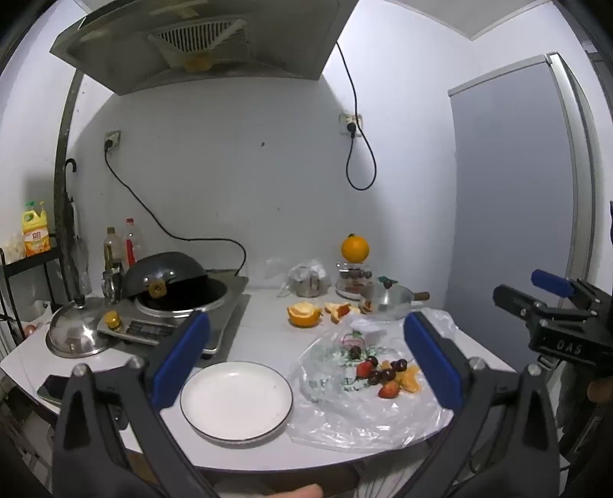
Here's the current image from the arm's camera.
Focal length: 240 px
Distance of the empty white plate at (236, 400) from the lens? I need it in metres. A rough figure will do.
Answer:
0.32 m or so.
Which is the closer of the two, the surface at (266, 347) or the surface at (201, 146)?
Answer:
It's the surface at (266, 347).
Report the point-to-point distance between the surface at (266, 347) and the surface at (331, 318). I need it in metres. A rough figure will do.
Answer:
approx 0.22 m
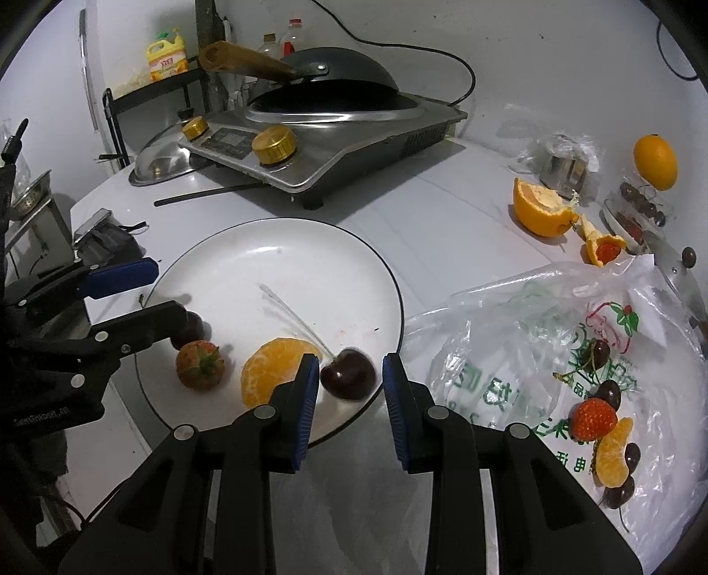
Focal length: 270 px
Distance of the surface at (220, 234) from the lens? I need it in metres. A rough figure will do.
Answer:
0.21 m or so.
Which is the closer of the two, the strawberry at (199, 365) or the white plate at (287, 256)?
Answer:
It's the strawberry.
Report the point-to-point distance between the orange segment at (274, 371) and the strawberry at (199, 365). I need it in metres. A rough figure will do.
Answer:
approx 0.04 m
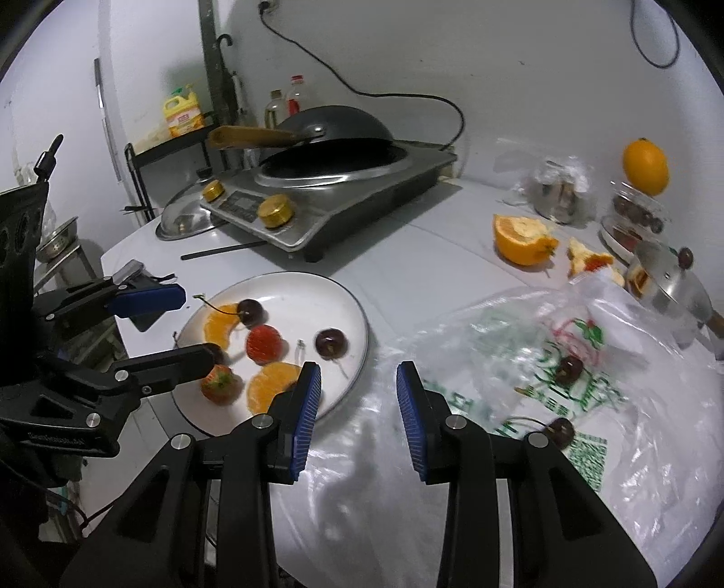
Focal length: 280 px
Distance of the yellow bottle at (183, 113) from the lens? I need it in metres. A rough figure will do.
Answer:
0.71 m or so.
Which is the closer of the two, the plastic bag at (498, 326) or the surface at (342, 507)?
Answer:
It's the surface at (342, 507).
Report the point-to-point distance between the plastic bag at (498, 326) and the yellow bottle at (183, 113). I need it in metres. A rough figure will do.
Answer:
approx 1.15 m
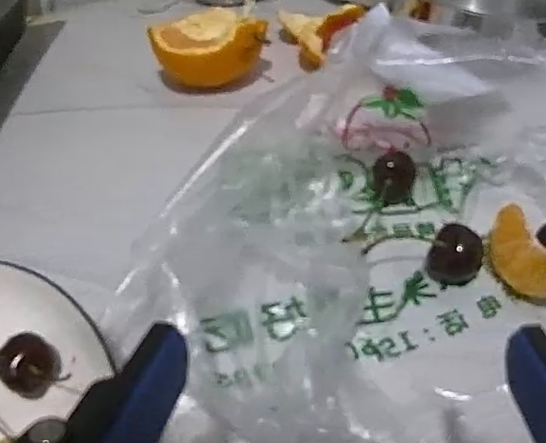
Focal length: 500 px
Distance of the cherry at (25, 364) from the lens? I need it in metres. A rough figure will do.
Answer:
0.18 m or so.
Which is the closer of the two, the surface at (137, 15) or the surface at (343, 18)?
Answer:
It's the surface at (343, 18).
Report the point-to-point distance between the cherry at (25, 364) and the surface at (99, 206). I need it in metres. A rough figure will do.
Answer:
approx 0.13 m
